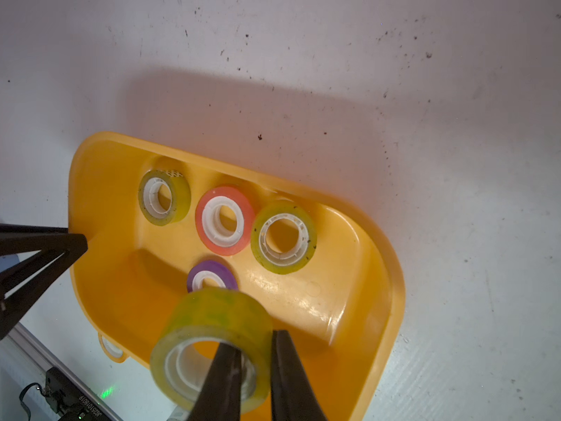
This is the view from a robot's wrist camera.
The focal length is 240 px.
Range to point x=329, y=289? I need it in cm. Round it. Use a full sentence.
Measured from the camera, point x=329, y=289 is 19 cm away.

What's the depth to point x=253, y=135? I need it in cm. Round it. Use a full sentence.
The distance from the camera to point x=253, y=135 is 19 cm.

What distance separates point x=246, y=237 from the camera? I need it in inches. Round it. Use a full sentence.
Seen from the camera, point x=246, y=237 lies at a depth of 8 in.

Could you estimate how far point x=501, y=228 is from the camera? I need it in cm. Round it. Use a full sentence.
Point x=501, y=228 is at a depth of 15 cm.

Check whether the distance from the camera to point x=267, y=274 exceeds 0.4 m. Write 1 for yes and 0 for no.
0

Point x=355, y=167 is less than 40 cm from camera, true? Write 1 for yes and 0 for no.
1

